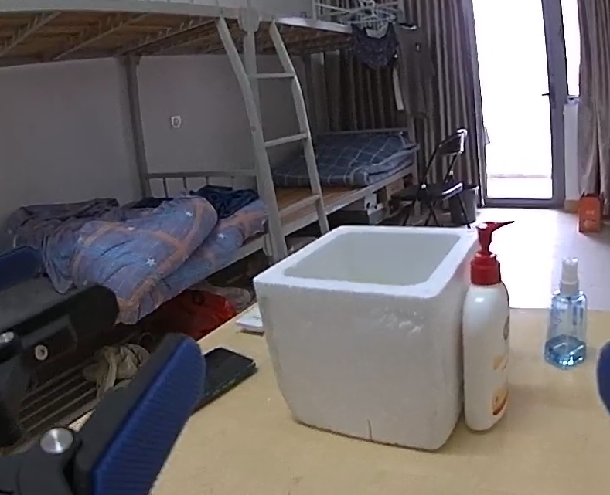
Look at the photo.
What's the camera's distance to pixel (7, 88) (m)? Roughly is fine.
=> About 2.0 meters from the camera.
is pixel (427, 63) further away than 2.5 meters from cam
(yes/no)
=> yes
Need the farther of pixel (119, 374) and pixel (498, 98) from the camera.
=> The more distant is pixel (498, 98).
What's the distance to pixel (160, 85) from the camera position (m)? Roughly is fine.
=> That's 2.8 meters.
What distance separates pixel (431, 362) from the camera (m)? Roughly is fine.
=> Approximately 0.4 meters.
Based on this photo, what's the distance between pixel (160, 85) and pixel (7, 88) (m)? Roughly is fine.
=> That's roughly 1.1 meters.
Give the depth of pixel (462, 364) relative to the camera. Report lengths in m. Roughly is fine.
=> Close to 0.4 meters.
